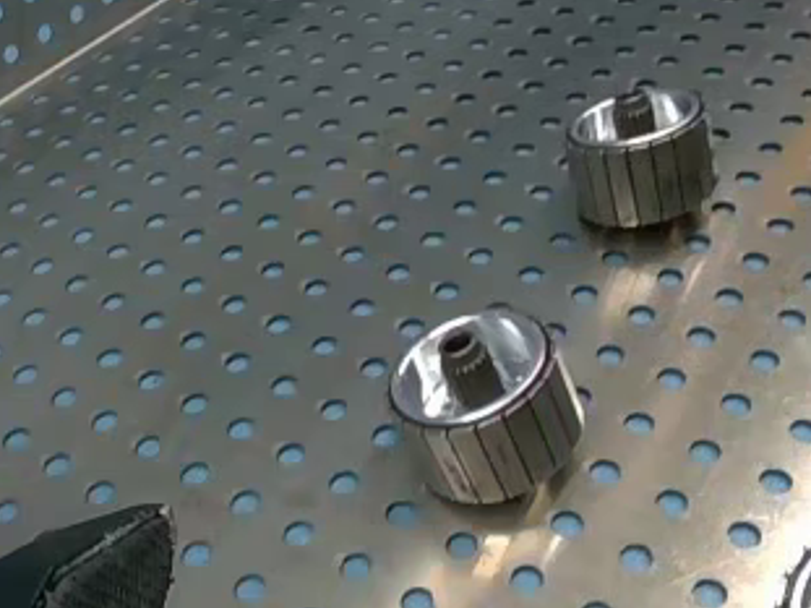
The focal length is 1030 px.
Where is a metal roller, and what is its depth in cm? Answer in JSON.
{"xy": [481, 392], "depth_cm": 21.0}
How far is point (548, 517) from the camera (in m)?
0.21
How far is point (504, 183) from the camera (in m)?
0.30
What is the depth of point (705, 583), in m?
0.20
